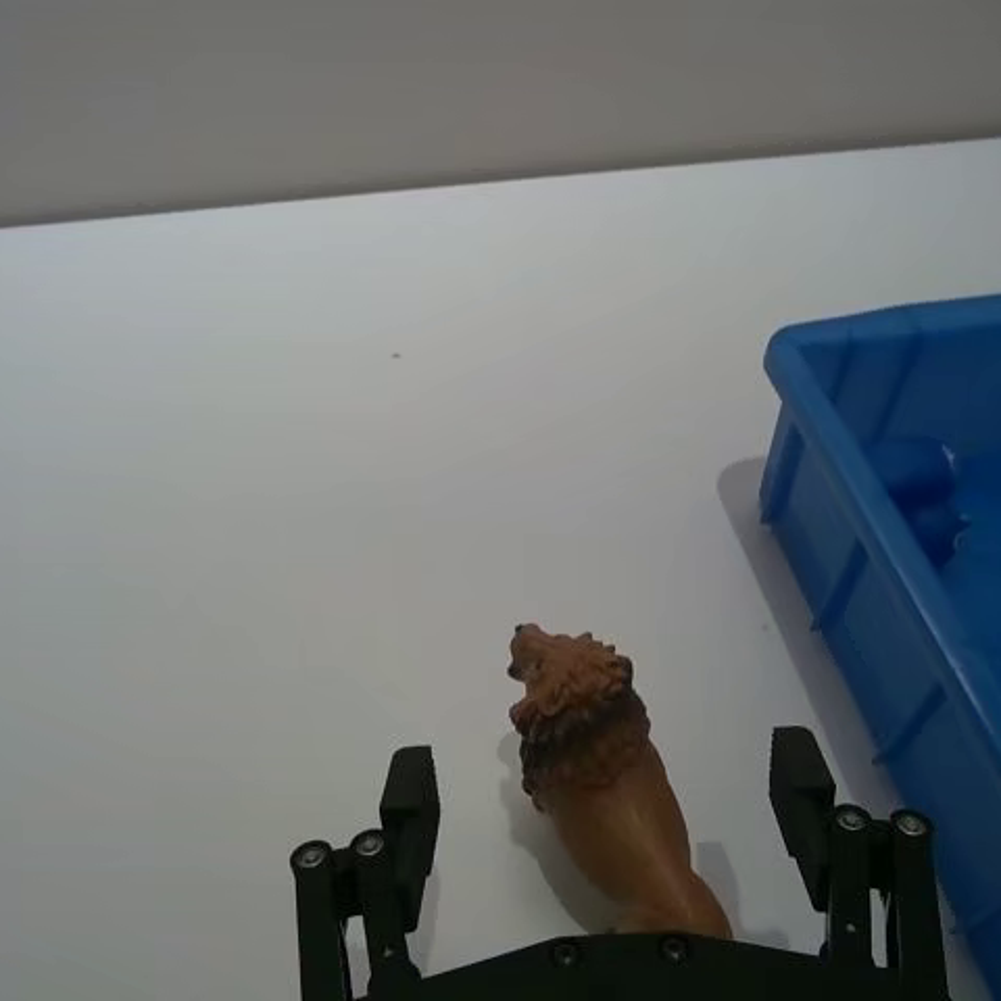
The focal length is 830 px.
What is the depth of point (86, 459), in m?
0.292
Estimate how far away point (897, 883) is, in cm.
14.5
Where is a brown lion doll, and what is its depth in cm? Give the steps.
Position in the image: (593, 772)
Edges: (546, 811), (663, 767)
Size in the image = √((663 - 546)² + (811 - 767)²) = 125 px
Actual size ≈ 2.8 cm
Depth = focal length × actual size / size in the image = 830 × 2.8 / 125 = 18.6 cm
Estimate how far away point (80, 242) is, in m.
0.378
